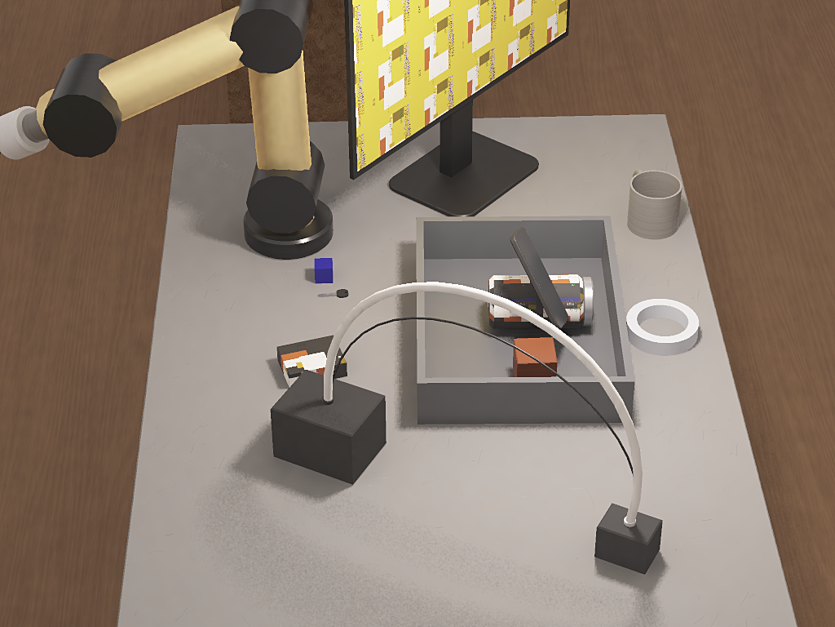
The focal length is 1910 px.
[request] quick q: the box near x=308, y=358 farther from cam than point x=328, y=114? Answer yes or no.
[reply] No.
[request] Point x=664, y=354 is how far from the phone near x=539, y=277?
[reply] Around 0.22 m.
[request] Please tell me the depth of the phone near x=539, y=277 as seen from the camera.
[reply] Around 2.74 m.
[request] Tell me how far into the scene the block near x=324, y=270 sits, measured from the camera.
[reply] Around 2.93 m.
